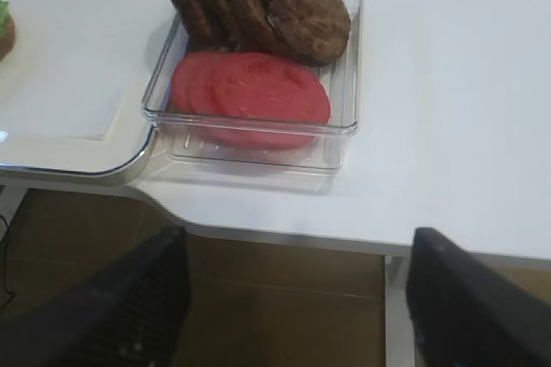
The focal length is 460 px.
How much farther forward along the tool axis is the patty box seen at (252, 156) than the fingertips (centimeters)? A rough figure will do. 19 cm from the fingertips.
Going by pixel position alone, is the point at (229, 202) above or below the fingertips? In the image, the point at (229, 202) is above the fingertips.
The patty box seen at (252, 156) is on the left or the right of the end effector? left
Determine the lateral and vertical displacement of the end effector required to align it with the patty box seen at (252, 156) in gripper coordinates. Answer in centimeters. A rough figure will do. It's 3 cm to the left and 4 cm down in the gripper's frame.
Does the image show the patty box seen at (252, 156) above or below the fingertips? In the image, the patty box seen at (252, 156) is above the fingertips.
